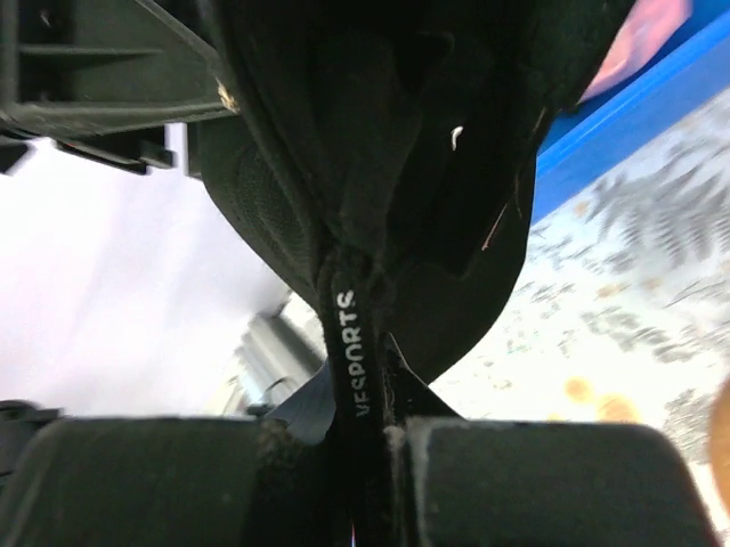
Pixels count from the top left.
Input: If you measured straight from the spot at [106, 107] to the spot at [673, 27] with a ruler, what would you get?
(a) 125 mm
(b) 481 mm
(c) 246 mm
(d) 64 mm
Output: (b)
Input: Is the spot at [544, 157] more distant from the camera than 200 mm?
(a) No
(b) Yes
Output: (b)
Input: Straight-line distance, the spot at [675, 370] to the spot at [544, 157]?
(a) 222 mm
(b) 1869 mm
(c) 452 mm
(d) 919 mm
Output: (a)
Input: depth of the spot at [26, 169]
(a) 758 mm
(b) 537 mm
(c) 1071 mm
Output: (b)
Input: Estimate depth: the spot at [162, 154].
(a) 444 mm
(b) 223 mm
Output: (b)
